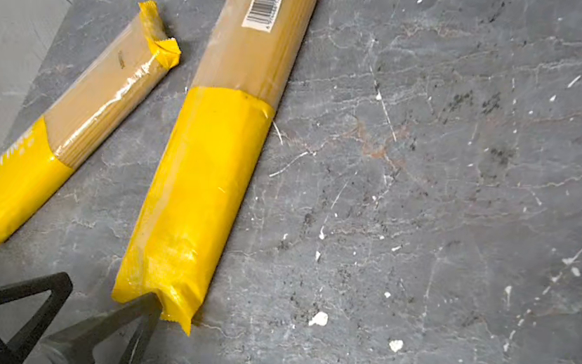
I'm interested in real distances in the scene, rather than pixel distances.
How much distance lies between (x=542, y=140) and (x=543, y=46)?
0.184 feet

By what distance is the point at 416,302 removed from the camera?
0.246 m

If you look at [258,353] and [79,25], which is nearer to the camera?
[258,353]

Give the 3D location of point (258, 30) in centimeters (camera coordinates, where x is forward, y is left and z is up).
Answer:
(36.8, 2.1, 9.9)

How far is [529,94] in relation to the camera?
25.9 cm

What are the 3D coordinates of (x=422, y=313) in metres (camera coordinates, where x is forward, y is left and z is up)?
(0.242, -0.071, -0.067)

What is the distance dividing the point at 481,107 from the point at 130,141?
31.4 cm

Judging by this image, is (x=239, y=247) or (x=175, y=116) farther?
(x=175, y=116)

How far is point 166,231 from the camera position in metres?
0.337

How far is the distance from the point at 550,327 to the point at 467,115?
0.125m

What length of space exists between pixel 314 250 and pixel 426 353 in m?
0.097

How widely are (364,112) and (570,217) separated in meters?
0.147

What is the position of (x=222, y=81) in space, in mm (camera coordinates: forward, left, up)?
(366, 47, 65)

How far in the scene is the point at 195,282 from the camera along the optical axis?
0.323 m

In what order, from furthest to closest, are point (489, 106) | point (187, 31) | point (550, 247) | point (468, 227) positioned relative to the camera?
point (187, 31)
point (489, 106)
point (468, 227)
point (550, 247)

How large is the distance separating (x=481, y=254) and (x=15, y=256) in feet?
1.468

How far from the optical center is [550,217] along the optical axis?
22.5 cm

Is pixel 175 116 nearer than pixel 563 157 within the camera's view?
No

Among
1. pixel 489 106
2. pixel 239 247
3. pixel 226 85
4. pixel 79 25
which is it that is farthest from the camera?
pixel 79 25

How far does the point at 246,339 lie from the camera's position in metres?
0.301

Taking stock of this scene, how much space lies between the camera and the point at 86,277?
0.418 meters

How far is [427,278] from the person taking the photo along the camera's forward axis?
0.248 metres

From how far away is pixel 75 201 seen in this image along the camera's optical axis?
18.58 inches
